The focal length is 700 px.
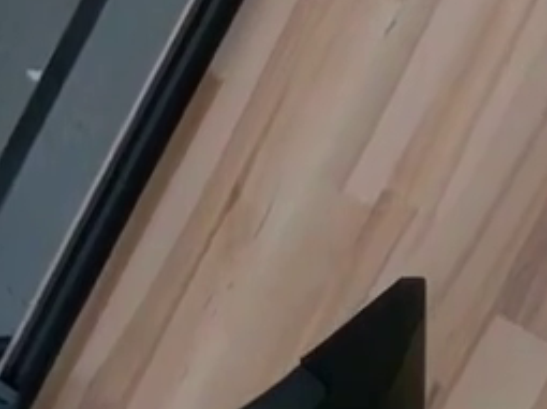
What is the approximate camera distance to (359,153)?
431 millimetres

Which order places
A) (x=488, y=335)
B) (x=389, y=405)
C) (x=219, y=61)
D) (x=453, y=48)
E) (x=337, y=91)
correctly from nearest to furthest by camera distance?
(x=389, y=405) < (x=488, y=335) < (x=453, y=48) < (x=337, y=91) < (x=219, y=61)

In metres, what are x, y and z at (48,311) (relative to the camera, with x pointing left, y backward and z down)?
(0.145, -0.515, 0.072)

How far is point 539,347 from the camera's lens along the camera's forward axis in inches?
14.19

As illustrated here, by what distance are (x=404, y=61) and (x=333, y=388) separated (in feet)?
1.24

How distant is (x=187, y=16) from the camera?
1.612ft

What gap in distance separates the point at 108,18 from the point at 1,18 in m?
0.33

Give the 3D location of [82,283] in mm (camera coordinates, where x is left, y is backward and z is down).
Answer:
(123, -512, 54)

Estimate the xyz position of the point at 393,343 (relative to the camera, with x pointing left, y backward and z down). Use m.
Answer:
(-0.014, -0.080, 0.016)

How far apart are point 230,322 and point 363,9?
217mm

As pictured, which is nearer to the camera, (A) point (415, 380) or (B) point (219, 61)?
(A) point (415, 380)

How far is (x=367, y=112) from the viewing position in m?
0.43

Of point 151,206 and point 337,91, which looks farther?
point 151,206

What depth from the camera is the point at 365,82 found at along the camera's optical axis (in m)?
0.44

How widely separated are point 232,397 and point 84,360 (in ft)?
0.38

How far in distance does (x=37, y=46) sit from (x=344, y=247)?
1571mm

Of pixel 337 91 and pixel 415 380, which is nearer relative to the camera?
pixel 415 380

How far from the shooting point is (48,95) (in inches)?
70.27

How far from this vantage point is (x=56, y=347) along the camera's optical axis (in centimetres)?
52.0

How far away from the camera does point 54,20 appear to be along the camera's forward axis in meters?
1.81

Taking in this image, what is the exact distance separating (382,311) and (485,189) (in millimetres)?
316

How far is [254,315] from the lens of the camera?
0.45 m

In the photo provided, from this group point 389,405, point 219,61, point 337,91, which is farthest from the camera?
point 219,61
